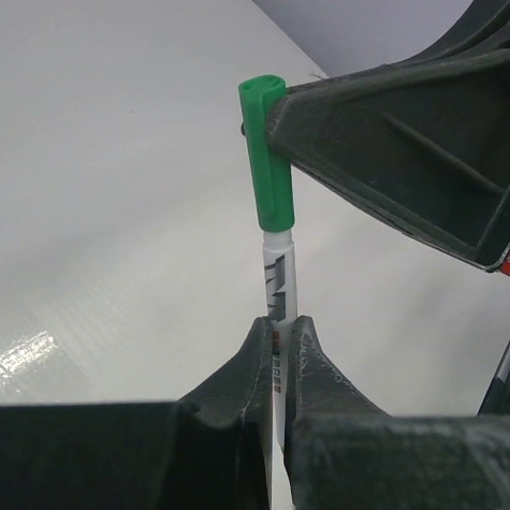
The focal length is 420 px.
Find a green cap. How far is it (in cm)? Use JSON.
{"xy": [259, 93], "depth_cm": 10.7}
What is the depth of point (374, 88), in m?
0.113
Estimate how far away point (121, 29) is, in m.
0.482
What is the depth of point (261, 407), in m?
0.077
